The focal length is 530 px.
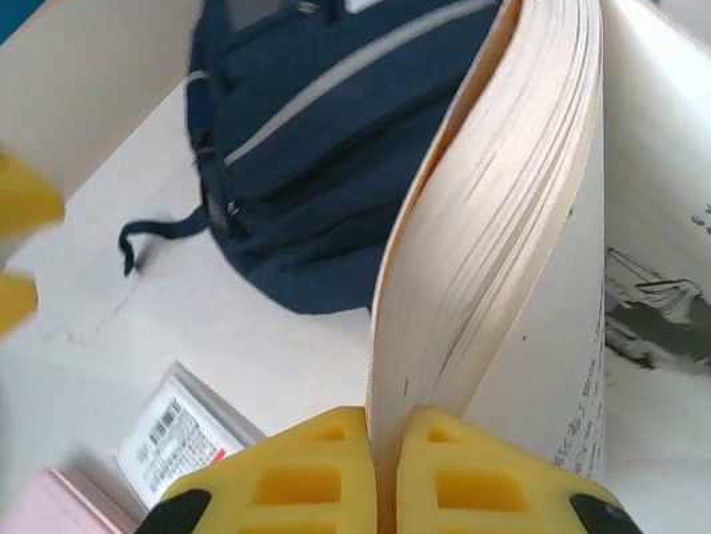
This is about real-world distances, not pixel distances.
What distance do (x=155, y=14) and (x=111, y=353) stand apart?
0.407 m

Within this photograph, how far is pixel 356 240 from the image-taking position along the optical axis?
31.0cm

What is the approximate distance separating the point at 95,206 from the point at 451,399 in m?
0.576

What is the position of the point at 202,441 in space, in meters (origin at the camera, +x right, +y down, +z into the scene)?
(-0.107, 0.122, 0.377)

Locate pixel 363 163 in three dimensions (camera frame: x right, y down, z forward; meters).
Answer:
(0.005, -0.065, 0.327)

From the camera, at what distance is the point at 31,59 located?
575 mm

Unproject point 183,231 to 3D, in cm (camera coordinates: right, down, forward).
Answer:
(-15.9, -3.3, 49.4)

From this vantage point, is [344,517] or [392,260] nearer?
[344,517]

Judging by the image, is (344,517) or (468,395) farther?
(468,395)

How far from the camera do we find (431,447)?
76 millimetres

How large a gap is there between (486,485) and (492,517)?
0.040ft

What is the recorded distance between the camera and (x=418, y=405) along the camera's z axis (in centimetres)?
9.0

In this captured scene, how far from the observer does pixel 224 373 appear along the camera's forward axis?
15.96 inches

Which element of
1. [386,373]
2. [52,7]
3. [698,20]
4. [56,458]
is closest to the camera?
[386,373]

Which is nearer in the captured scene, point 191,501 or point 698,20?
point 191,501

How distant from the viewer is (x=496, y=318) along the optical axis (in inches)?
3.84

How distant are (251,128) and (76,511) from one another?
0.301 m

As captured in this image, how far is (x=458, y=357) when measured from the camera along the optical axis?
0.097 m

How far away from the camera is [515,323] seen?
9.9 centimetres

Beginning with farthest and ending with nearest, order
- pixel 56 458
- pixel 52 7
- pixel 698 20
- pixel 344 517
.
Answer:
pixel 52 7
pixel 56 458
pixel 698 20
pixel 344 517

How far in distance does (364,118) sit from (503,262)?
25.5 centimetres

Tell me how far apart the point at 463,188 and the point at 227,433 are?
1.060 ft

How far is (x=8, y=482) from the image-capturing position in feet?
1.505
